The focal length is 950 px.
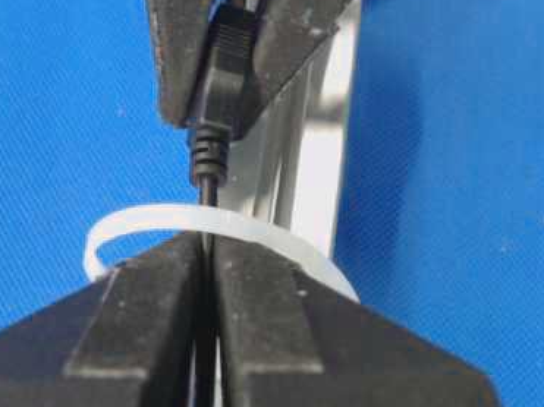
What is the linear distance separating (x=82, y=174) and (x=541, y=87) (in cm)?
12.3

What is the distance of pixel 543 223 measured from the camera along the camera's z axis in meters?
0.24

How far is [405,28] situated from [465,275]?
7.3 centimetres

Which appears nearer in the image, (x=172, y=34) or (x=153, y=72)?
(x=172, y=34)

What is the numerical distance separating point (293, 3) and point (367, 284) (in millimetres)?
96

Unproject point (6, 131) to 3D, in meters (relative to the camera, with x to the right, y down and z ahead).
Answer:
(-0.067, -0.018, 0.237)

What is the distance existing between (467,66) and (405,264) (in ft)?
0.20

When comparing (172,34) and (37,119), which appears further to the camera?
(37,119)

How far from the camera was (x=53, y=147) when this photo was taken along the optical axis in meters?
0.24

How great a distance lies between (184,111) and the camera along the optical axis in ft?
0.52

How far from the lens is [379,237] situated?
0.23 m

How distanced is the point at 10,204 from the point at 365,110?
0.09 metres

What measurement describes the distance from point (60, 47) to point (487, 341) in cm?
13.1

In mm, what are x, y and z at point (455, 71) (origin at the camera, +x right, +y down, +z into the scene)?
(49, -35, 258)

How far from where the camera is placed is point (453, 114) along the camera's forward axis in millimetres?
251

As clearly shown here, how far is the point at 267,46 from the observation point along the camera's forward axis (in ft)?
0.50

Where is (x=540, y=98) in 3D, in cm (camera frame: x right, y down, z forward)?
(7.0, -2.7, 25.6)

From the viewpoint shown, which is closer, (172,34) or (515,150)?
(172,34)

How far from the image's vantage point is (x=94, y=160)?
0.774ft

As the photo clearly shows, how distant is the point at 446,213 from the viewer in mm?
239

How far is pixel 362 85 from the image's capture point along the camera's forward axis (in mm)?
254
